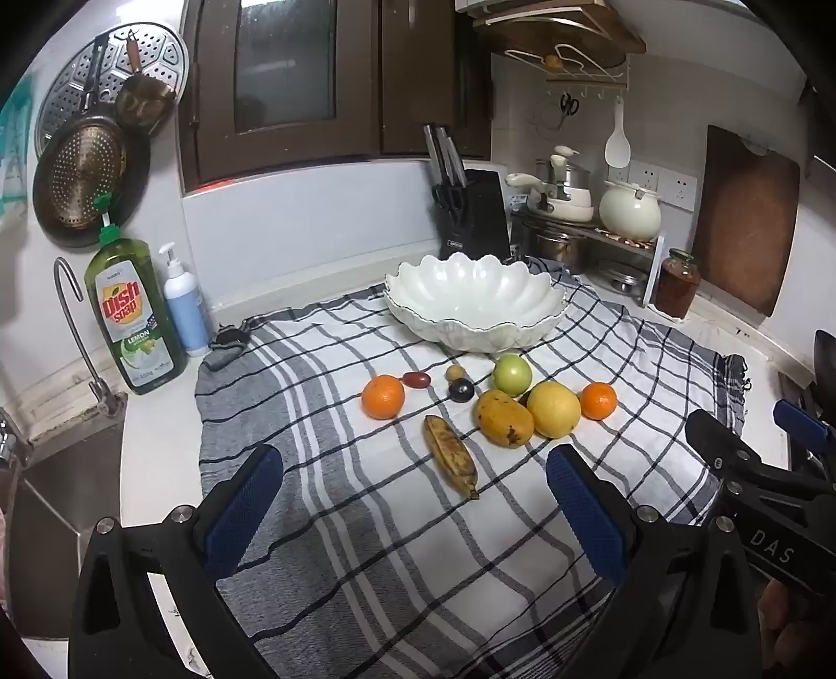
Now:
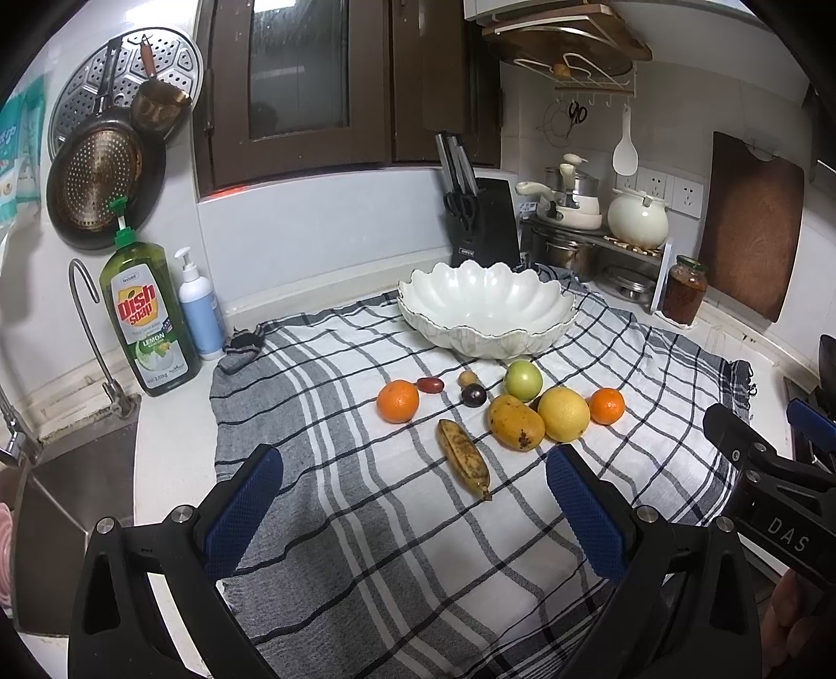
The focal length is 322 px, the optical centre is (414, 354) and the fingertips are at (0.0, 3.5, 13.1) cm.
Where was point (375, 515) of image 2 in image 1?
[359, 514]
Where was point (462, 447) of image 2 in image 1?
[448, 444]
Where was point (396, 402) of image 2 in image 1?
[381, 398]
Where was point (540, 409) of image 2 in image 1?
[529, 404]
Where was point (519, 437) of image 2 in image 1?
[507, 433]
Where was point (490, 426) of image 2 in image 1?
[478, 422]
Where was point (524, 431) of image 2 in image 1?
[513, 427]
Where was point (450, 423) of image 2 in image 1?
[437, 420]
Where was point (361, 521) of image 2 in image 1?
[345, 521]
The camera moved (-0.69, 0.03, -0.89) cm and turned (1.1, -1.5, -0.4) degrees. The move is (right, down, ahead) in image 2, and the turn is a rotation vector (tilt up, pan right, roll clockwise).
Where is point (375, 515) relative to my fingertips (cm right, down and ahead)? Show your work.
Same point in image 1: (359, 514)
Lens distortion: too large to triangulate
Estimated depth ≈ 25.3 cm
Right of the camera ≈ -3.4 cm
Down from the camera ≈ 13.9 cm
Offset = (right, down, depth) - fingertips = (-3.4, 13.9, 25.3) - (0.0, 3.5, 13.1) = (-3.4, 10.4, 12.2) cm
If I closed now, would that point be between the fingertips? no
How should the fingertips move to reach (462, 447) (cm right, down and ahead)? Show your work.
Same point in image 1: (448, 444)
Lens distortion: small
Corrected for the turn = (448, 444) rotated by (-1.1, 1.5, 0.4) degrees = (456, 451)
Shift in x = 456 - 462 = -6 px, too small to triangulate
Estimated depth ≈ 28.7 cm
Right of the camera ≈ 4.5 cm
Down from the camera ≈ 8.6 cm
Offset = (right, down, depth) - fingertips = (4.5, 8.6, 28.7) - (0.0, 3.5, 13.1) = (4.5, 5.1, 15.6) cm
If I closed now, would that point be between the fingertips? no
